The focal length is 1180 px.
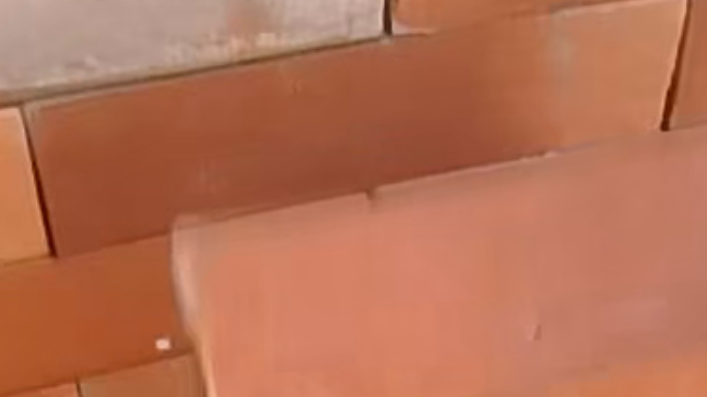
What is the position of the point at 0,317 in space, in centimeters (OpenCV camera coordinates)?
(-12.5, 4.2, 41.8)

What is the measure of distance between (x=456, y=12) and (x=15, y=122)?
148 mm

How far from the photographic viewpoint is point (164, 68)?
37.8 cm

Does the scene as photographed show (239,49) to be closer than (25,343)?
Yes

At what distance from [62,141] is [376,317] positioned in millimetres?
125

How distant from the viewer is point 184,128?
0.392 meters

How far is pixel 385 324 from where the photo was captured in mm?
325

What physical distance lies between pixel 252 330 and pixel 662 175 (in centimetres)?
13.3

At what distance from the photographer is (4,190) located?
38.5cm

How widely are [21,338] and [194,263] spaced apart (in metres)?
0.146

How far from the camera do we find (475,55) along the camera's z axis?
0.414 metres

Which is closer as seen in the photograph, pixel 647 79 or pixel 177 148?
pixel 177 148

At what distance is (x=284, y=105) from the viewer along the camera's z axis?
0.398 metres

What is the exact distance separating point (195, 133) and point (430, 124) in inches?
3.40

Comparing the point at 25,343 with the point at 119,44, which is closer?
the point at 119,44

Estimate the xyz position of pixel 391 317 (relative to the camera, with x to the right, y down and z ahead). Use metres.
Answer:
(0.010, 0.033, 0.325)

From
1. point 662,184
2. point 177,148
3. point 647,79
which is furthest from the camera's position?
point 647,79

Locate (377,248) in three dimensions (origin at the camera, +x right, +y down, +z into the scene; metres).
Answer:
(0.007, 0.014, 0.321)

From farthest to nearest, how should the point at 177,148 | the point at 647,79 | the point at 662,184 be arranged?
the point at 647,79, the point at 177,148, the point at 662,184

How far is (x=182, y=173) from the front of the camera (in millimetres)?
403

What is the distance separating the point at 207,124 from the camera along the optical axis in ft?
1.291

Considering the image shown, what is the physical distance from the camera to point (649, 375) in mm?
557

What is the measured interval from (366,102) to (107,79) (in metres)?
0.089
